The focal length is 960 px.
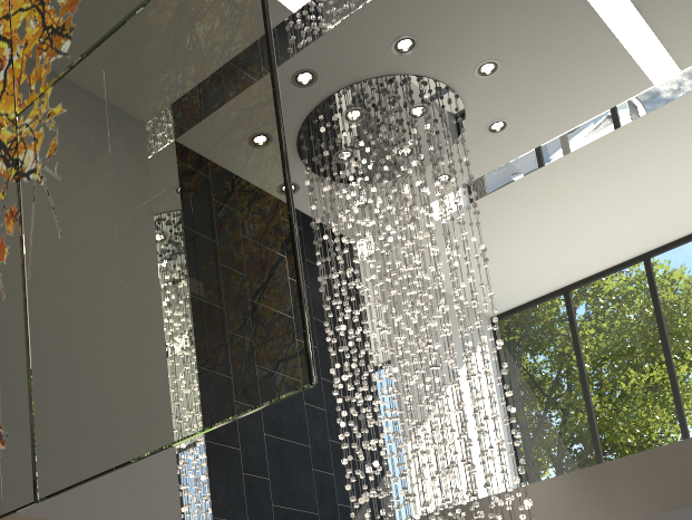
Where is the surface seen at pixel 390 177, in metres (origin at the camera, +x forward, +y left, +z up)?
(8.22, -0.34, 0.61)

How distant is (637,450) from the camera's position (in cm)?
983

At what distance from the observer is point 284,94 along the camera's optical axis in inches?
295

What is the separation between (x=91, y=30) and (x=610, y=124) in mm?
7552

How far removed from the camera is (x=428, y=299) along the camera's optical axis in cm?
682

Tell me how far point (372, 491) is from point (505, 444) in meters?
4.52

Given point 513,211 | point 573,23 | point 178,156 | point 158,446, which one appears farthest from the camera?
point 513,211

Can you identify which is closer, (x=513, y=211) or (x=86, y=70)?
(x=86, y=70)

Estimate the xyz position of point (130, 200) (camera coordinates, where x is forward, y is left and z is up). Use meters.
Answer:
(1.20, 0.26, 0.07)

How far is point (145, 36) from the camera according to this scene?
1.27m

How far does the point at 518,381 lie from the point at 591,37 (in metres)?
4.37

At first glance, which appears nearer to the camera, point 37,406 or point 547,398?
point 37,406

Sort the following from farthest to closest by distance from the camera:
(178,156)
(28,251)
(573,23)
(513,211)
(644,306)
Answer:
1. (644,306)
2. (513,211)
3. (573,23)
4. (28,251)
5. (178,156)

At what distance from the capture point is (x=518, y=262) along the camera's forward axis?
1031 cm

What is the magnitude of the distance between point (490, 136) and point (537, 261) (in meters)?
2.36

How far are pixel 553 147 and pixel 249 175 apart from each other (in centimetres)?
779

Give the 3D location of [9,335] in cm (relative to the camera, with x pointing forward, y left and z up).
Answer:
(129, 45, -9)

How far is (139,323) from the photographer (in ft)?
3.69

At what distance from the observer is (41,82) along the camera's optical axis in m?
1.40

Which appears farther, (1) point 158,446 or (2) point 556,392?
(2) point 556,392

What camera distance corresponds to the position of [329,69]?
7.35 m

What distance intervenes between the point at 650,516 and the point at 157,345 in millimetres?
6856

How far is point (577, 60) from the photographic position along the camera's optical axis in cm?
772
